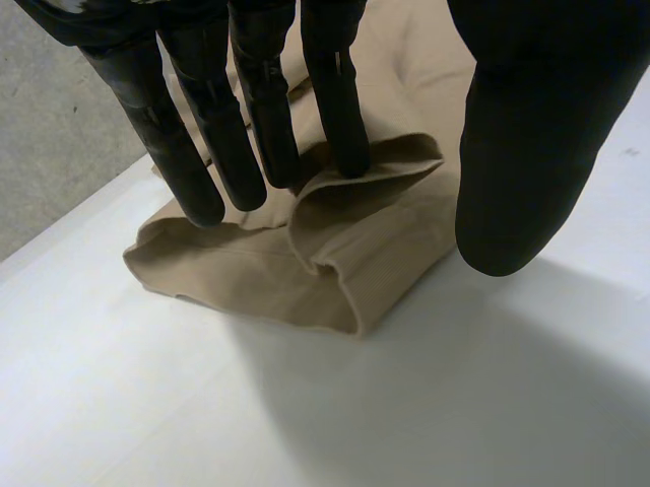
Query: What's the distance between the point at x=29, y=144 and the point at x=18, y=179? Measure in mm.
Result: approximately 50 mm
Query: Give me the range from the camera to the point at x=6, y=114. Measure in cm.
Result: approximately 51.1 cm
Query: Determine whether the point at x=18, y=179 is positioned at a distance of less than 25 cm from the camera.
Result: nope
